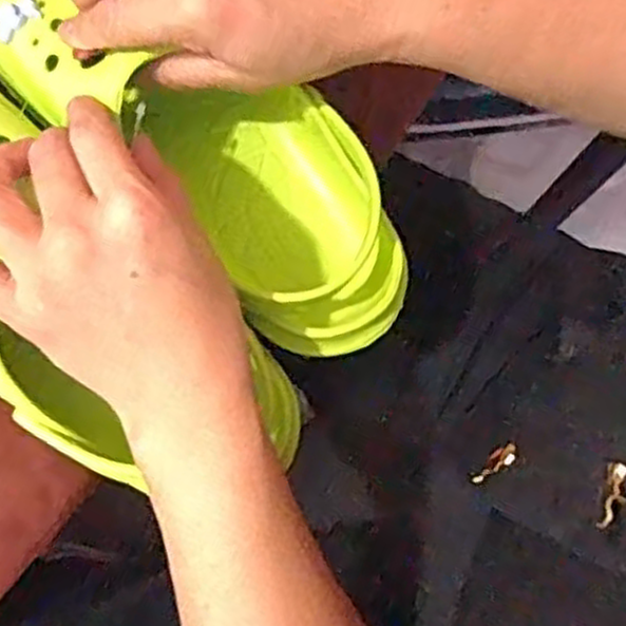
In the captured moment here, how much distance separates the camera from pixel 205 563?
32.0cm

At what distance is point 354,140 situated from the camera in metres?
0.388

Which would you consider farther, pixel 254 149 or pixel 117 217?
pixel 254 149

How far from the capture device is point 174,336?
0.307 m

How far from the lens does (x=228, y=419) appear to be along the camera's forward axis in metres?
0.314

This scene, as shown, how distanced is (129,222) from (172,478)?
0.101 m

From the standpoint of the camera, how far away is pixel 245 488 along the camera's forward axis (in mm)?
314

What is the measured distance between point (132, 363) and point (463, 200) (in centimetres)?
31.4

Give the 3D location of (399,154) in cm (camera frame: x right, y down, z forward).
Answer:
(5.9, -10.9, 55.9)

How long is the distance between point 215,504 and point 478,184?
33.1 cm

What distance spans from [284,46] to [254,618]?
22.6 centimetres

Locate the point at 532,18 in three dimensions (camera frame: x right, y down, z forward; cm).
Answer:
(9.6, -12.9, 35.8)

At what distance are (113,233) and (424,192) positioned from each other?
30.7 cm

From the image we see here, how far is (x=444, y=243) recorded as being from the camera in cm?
54.7

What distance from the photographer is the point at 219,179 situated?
41.9cm

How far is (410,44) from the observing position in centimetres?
35.0

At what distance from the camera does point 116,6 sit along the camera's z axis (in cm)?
32.4

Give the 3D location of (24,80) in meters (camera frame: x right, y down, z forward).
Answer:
(-0.140, -0.113, 0.383)

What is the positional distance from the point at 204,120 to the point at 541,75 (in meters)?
0.172
